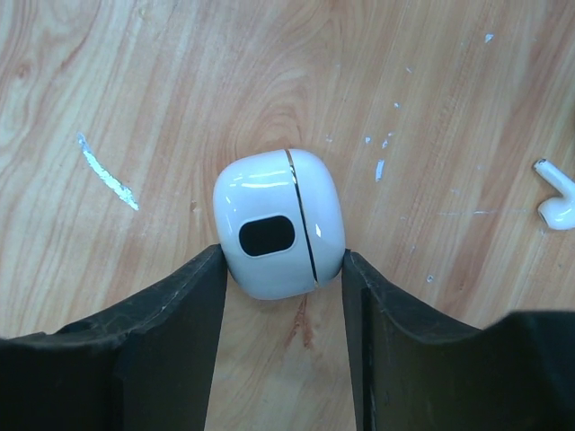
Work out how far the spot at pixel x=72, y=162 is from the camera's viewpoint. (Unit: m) Approx. 0.145 meters
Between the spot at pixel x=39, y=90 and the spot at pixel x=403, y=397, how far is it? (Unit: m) Approx. 0.153 meters
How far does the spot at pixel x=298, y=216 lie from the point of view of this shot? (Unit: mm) Approx. 132 millimeters
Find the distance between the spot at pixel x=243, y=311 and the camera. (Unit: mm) Approx. 162 millimeters
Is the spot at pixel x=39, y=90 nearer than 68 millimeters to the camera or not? No
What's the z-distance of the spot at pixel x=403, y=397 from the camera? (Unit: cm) Approx. 6.2 centimeters
